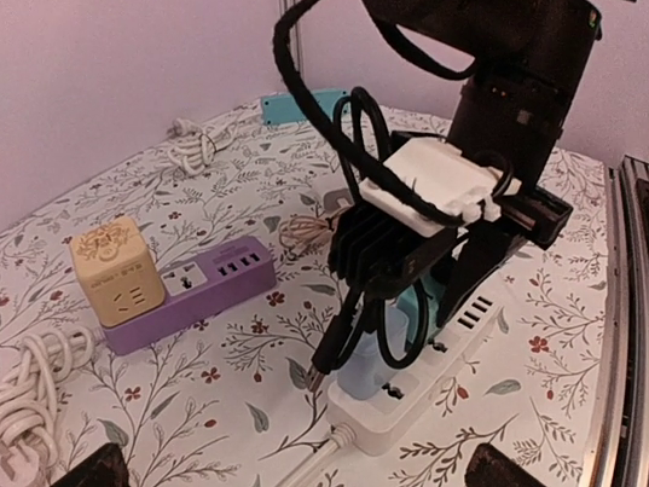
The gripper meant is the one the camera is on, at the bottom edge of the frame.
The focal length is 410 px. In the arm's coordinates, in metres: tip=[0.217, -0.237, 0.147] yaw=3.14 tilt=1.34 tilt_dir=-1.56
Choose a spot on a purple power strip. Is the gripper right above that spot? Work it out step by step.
Purple power strip: at (197, 285)
Going straight down, the gripper lands: below the image
Gap right in the image ≈ -0.088 m
Gap up in the image ≈ 0.210 m
Image right, in the arm's axes = (cos(yaw), sin(yaw)) = (cos(3.14), sin(3.14)) = (-1.000, 0.002)
Image up, in the arm's axes = (-sin(yaw), cos(yaw)) = (-0.002, -1.000)
Move = gap right · image right + gap up · image up = -0.088 · (-1.000, 0.002) + 0.210 · (-0.002, -1.000) = (0.088, -0.210) m
Goal = tip + move = (0.217, -0.237) + (0.088, -0.210) = (0.305, -0.447) m
Distance to move = √(0.088² + (-0.210)²) = 0.228 m
Lined up (within 0.02 m)? 0.228 ≥ 0.02, so no
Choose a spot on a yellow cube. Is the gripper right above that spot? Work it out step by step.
Yellow cube: at (116, 267)
Going straight down, the gripper lands: below the image
Gap right in the image ≈ -0.128 m
Gap up in the image ≈ 0.169 m
Image right, in the arm's axes = (cos(yaw), sin(yaw)) = (cos(3.14), sin(3.14)) = (-1.000, 0.002)
Image up, in the arm's axes = (-sin(yaw), cos(yaw)) = (-0.002, -1.000)
Move = gap right · image right + gap up · image up = -0.128 · (-1.000, 0.002) + 0.169 · (-0.002, -1.000) = (0.128, -0.169) m
Goal = tip + move = (0.217, -0.237) + (0.128, -0.169) = (0.345, -0.406) m
Distance to move = √(0.128² + (-0.169)²) = 0.212 m
Lined up (within 0.02 m)? 0.212 ≥ 0.02, so no
